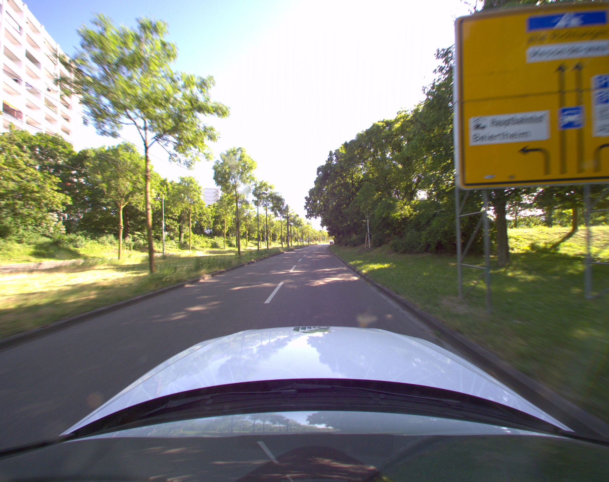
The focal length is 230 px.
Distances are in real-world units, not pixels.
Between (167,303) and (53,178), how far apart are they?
83.7ft

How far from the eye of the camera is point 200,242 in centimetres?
5080

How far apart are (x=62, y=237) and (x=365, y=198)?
3110 centimetres

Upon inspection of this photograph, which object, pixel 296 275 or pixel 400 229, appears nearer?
pixel 296 275

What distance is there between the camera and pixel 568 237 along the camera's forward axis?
47.0 feet

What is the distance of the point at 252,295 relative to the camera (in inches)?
258

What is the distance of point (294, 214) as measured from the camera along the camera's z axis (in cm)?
4796

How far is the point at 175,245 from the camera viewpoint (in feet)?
134

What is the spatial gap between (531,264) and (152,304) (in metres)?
13.0

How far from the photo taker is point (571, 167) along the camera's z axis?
379 centimetres

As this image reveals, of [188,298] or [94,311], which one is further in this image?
[188,298]

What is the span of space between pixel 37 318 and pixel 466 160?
809 cm

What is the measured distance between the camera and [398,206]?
1692cm

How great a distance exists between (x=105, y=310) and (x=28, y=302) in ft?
5.49

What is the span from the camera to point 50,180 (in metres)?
20.6

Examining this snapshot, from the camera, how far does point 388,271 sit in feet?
29.0

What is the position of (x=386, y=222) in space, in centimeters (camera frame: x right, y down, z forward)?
(605, -128, 1772)

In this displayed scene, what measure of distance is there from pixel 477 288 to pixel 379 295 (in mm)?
2309

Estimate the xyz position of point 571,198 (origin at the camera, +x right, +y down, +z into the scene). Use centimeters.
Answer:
(940, -147, 817)

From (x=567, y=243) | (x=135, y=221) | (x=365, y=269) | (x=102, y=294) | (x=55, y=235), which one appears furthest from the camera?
(x=135, y=221)

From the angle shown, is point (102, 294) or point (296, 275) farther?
point (296, 275)

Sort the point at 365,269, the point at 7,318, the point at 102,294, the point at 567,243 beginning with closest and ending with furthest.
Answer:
the point at 7,318
the point at 102,294
the point at 365,269
the point at 567,243

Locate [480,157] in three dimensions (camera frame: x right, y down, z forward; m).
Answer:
(2.99, -1.41, 3.96)
